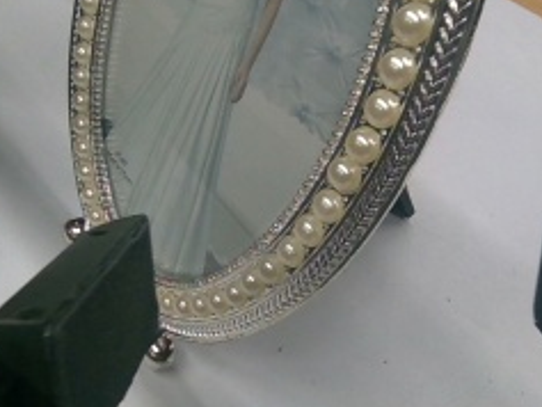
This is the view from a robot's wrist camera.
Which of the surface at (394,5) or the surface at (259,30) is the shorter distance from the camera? the surface at (394,5)
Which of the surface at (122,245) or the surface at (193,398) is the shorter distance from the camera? the surface at (122,245)
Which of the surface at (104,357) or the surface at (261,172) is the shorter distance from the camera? the surface at (104,357)
